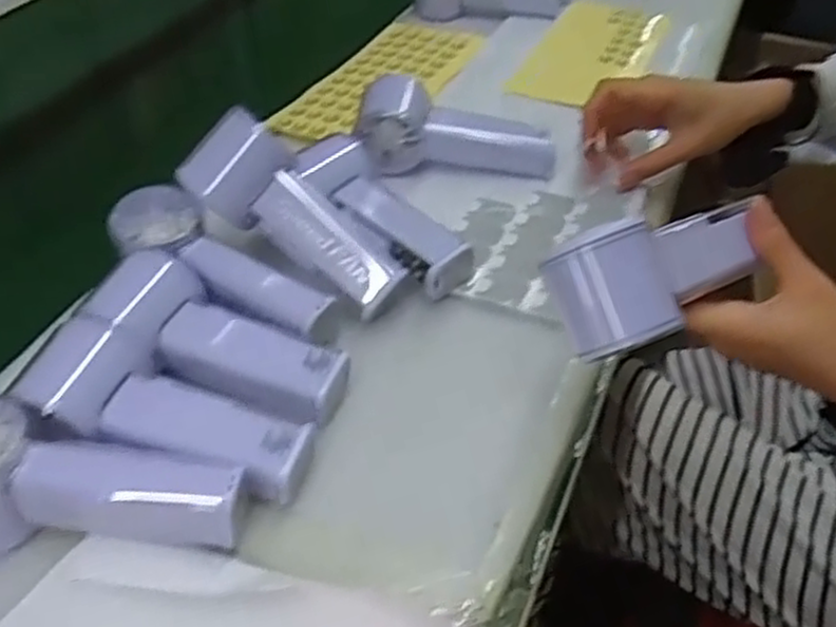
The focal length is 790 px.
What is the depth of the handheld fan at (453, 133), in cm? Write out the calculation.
Opposite edges: (353, 131), (548, 136)
Actual size ~ 15.1 cm
Size in pixels = sqrt((548 - 353)**2 + (136 - 131)**2) = 195 px
Distance from the camera = focal length * actual size / size in pixels = 790 * 15.1 / 195 = 61.2 cm
